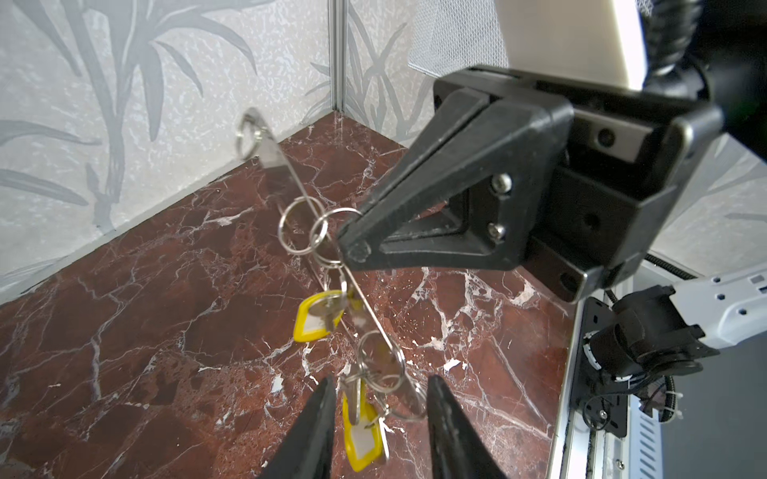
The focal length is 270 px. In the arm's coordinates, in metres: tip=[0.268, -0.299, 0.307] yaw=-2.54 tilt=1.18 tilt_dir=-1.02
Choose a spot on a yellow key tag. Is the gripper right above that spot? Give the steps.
Yellow key tag: pixel (310, 333)
Where the gripper would land: (351, 461)
Offset right in the picture ~ -0.030 m
Offset up in the picture ~ 0.027 m
Picture right, in the arm's axes = (cos(yaw), sin(yaw)) = (cos(-2.54), sin(-2.54)) = (-0.824, -0.566)
Picture up, in the arm's axes = (-sin(yaw), cos(yaw)) = (0.566, -0.824)
Move = offset right * picture right + offset up * picture up = -0.030 * (-0.824, -0.566) + 0.027 * (0.566, -0.824) = (0.040, -0.005) m
Target = tip + move = (0.268, -0.299) + (0.040, -0.005) = (0.308, -0.304) m
Length of the move = sqrt(0.040**2 + (-0.005)**2) = 0.040 m
Lined up (within 0.02 m)? 0.040 >= 0.02, so no
